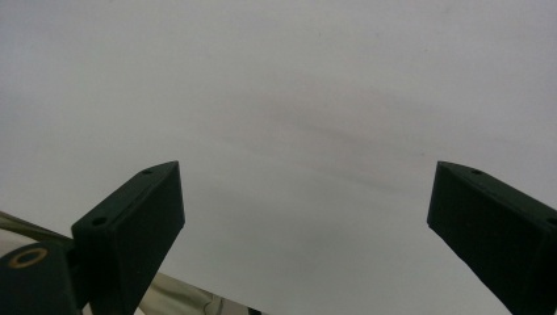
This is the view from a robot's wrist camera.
Need to know how much deeper pixel (192, 189) is than pixel (465, 202). Give it in centimetres. No need to be exact. about 14 centimeters
What is the depth separation between pixel (305, 148) and pixel (21, 122), the farther of the two (centimetres)? No need to be exact. about 4 centimeters
For the log: distance between pixel (378, 116) and pixel (21, 122) (centimetres)? No need to be exact. about 29 centimeters
Please report the distance between the lens and pixel (378, 116). Give it in centimetres. No need to be exact. about 19 centimeters
Compute the depth of pixel (68, 76) in camera coordinates. Give it in centimetres. No need to be exact. about 23 centimeters
From the camera, how far is pixel (126, 239) (centimetres)? No need to be exact. about 6 centimeters
